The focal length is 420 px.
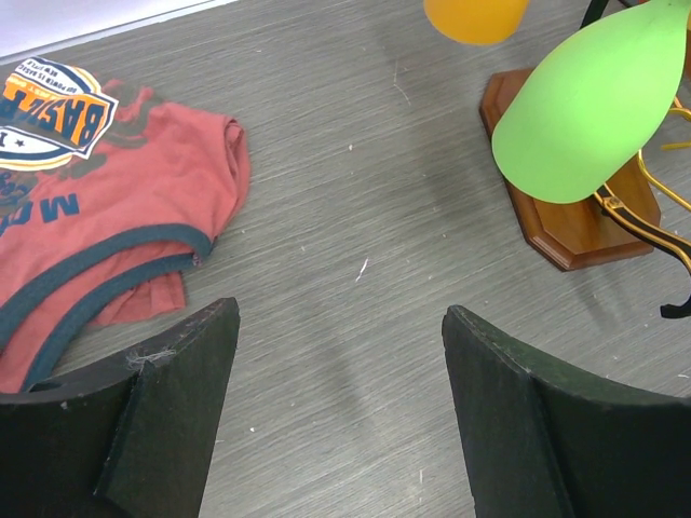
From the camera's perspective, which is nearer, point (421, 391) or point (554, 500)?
point (554, 500)

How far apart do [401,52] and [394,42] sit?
1.4 centimetres

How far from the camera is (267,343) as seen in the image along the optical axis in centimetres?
35.2

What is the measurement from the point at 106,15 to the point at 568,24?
502 millimetres

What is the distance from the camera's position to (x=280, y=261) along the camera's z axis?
0.373 metres

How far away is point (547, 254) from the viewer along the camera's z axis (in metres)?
0.383

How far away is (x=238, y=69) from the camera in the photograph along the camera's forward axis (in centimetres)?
42.8

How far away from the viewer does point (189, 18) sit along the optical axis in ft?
1.450

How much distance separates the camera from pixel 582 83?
0.218 metres

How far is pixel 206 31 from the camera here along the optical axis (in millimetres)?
439

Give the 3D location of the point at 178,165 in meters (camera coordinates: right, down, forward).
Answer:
(-0.147, -0.084, 0.370)

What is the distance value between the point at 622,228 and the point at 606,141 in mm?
198

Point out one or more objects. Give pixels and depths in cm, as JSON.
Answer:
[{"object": "red shirt", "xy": [119, 205], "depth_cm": 34.9}]

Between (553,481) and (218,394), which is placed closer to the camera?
(553,481)

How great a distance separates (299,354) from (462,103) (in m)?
0.300

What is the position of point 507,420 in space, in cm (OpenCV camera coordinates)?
(3.5, 3.4, 9.0)

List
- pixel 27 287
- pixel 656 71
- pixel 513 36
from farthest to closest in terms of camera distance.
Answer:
pixel 513 36 → pixel 27 287 → pixel 656 71

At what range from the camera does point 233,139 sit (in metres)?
0.373
